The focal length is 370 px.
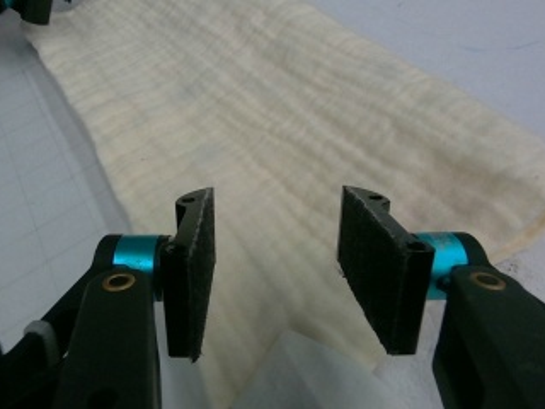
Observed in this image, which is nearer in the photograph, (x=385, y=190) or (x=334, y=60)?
(x=385, y=190)

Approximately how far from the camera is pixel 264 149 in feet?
0.57

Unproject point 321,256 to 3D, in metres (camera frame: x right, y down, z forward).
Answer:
(0.018, 0.020, 0.142)

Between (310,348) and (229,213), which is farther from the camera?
(229,213)

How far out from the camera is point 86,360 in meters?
0.05

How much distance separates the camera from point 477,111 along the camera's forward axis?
0.18 meters

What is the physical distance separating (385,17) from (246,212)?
0.16m

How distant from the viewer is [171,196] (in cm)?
16.3

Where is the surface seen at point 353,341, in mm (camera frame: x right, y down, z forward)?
(26, 45, 124)

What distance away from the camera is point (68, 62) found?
234 mm

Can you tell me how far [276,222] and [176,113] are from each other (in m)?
0.09

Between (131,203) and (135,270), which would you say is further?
(131,203)

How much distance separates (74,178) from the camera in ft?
0.57

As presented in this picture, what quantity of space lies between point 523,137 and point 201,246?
0.15 metres

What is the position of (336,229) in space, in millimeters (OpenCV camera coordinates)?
(25, 10, 148)

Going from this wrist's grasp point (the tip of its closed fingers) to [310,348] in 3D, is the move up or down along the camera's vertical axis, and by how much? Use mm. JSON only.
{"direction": "down", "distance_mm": 41}

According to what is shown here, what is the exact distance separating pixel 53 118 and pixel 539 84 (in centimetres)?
25.1

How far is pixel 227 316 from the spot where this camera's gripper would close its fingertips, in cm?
4.1

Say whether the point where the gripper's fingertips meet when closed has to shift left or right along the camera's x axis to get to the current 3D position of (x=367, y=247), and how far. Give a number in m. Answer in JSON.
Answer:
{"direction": "right", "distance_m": 0.023}

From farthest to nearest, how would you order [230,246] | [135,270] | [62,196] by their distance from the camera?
[62,196]
[230,246]
[135,270]

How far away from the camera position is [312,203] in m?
0.16

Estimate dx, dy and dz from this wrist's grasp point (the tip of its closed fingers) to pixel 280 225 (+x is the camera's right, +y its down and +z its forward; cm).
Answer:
(0.4, 0.2, 3.8)

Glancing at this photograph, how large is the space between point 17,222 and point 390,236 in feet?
0.55

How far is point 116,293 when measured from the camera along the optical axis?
0.06m

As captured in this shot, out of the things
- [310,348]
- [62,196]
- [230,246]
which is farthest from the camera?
[62,196]

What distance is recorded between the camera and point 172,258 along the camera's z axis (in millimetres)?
69

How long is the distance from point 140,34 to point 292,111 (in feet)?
0.44
